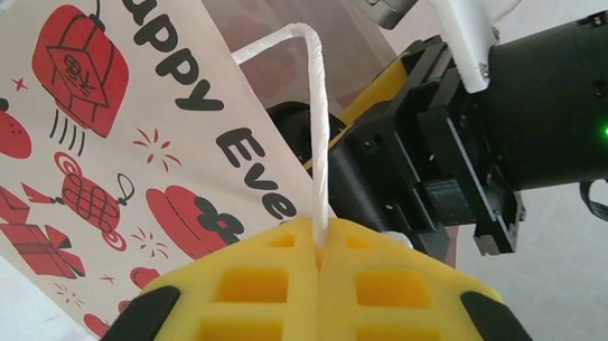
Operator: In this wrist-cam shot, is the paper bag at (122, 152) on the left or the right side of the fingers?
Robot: left
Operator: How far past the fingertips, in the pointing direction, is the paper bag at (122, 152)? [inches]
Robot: around 3.5 inches
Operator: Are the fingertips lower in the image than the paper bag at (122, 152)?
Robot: yes
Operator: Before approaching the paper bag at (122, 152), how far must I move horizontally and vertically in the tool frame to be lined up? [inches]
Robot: 3.5 inches to the left and 1.6 inches down
